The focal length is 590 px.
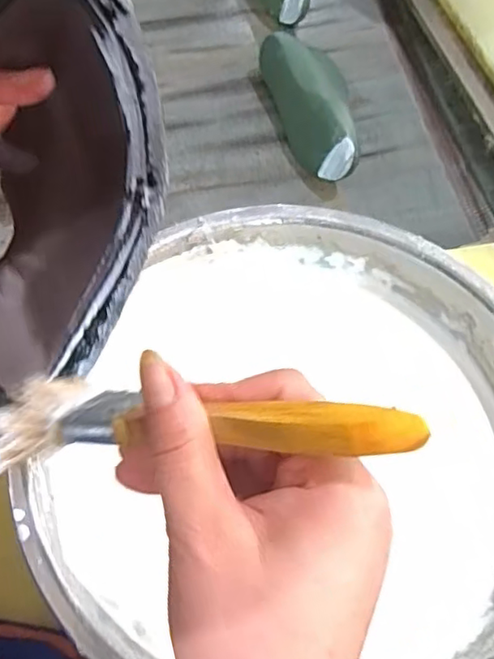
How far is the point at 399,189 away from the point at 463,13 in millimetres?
249

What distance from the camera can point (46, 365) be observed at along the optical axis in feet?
0.845

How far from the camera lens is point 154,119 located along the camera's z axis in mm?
243

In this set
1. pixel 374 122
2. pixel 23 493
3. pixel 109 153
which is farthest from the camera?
pixel 374 122

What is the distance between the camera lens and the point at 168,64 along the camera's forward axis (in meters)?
0.809

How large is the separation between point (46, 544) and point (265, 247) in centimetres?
27.1

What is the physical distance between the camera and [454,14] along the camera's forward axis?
2.531ft

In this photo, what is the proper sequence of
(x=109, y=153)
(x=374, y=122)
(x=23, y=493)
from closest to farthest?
(x=109, y=153) < (x=23, y=493) < (x=374, y=122)

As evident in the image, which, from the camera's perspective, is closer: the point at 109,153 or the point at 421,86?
the point at 109,153

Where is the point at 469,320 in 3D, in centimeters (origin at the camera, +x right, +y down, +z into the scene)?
(15.2, -0.7, 44.0)

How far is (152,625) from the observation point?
1.146ft

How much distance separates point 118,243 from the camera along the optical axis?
0.876 feet

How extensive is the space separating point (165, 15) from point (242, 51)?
0.151m

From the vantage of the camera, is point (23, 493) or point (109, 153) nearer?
point (109, 153)

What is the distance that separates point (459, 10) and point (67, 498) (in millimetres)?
744

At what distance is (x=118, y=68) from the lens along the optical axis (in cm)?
22.8

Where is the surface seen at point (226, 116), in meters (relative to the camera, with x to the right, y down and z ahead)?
(-0.032, -0.277, 0.767)

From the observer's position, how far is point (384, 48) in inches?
33.14

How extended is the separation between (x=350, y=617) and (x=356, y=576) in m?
0.011

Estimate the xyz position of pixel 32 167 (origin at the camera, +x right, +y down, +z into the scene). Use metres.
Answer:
(-0.103, -0.077, 0.269)

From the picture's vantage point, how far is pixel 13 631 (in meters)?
0.371

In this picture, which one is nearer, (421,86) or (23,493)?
(23,493)

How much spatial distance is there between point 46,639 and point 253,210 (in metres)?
0.333
